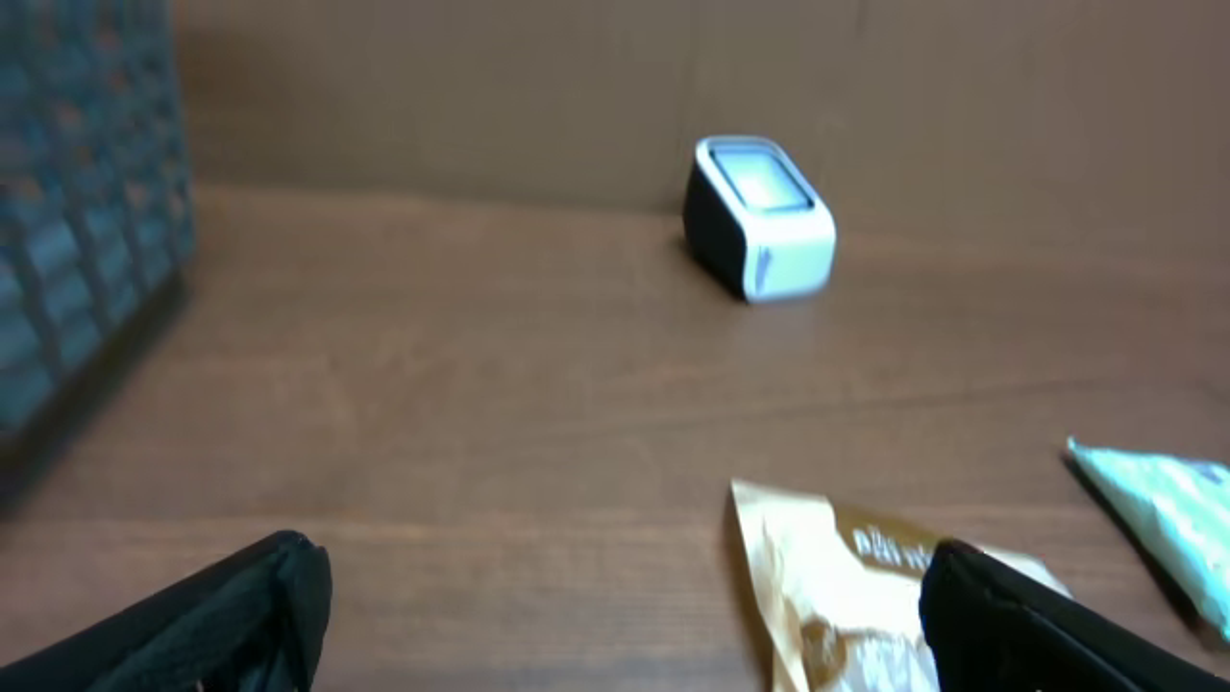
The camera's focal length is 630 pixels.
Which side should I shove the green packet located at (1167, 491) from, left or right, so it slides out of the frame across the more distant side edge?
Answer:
Right
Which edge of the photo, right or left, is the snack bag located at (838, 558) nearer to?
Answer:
Right
